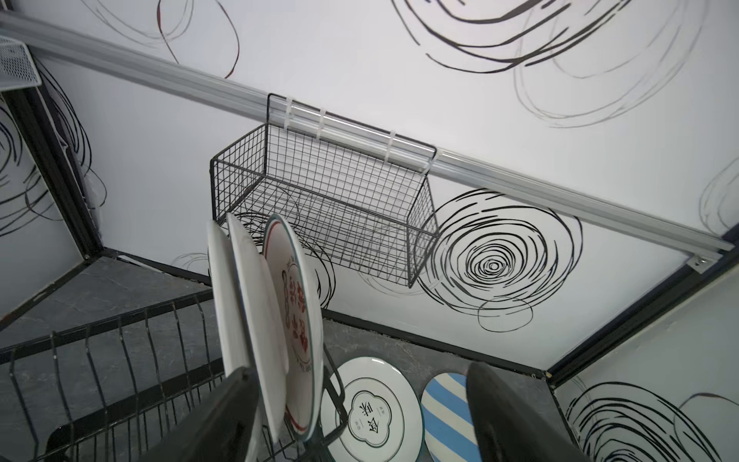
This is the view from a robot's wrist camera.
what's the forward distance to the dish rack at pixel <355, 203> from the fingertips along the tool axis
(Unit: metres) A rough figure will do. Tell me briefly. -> Roughly 0.38 meters ahead of the tips.
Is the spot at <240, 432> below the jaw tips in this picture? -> Yes.
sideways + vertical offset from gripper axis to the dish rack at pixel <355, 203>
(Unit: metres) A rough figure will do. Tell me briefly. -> You'd move 0.02 meters to the left and 0.08 meters down.
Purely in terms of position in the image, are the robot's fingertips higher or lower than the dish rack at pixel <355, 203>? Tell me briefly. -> In the image, the robot's fingertips appear lower than the dish rack at pixel <355, 203>.
